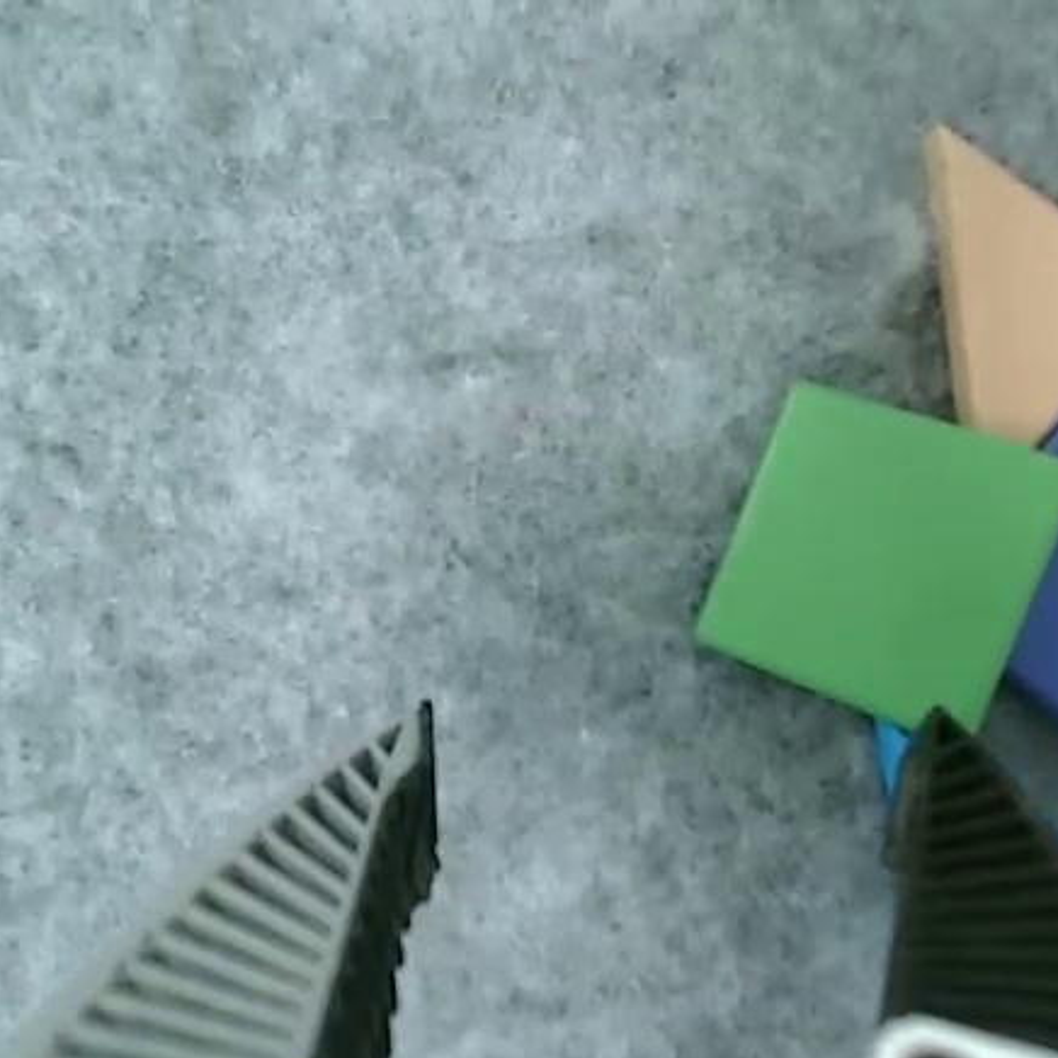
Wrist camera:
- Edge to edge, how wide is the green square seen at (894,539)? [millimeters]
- 34 millimeters
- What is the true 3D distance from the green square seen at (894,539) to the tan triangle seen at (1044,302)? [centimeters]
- 4 centimeters
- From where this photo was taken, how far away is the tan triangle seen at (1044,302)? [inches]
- 5 inches
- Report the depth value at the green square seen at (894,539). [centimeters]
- 13 centimeters
